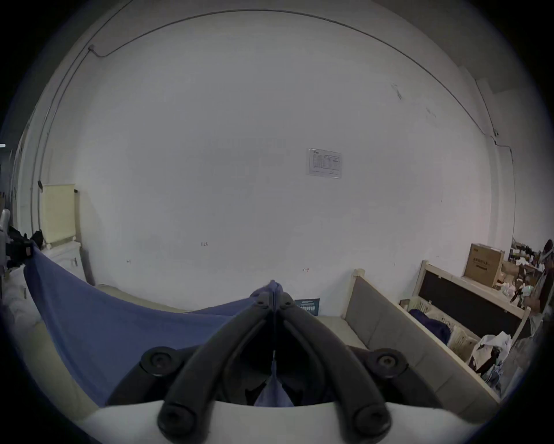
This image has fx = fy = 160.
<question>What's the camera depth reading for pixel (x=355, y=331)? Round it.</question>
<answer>30 inches</answer>
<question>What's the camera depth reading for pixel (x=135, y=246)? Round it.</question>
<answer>33 inches</answer>
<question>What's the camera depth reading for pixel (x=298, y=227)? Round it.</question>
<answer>36 inches</answer>
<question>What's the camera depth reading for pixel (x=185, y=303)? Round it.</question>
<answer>36 inches</answer>
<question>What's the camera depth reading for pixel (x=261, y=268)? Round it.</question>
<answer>37 inches</answer>
